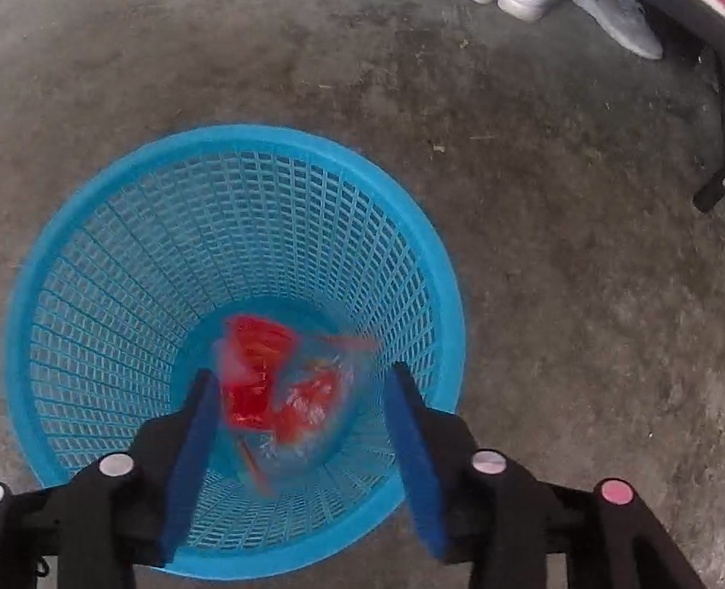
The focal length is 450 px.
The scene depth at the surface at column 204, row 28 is 62.0cm.
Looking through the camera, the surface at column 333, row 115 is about 55.4cm away.
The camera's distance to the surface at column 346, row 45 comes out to 61.1cm.
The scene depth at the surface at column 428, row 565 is 37.7cm.
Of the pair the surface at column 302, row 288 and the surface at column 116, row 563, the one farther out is the surface at column 302, row 288.
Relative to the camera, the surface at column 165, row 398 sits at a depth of 35.5cm.
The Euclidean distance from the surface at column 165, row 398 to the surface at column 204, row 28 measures 60.1cm.
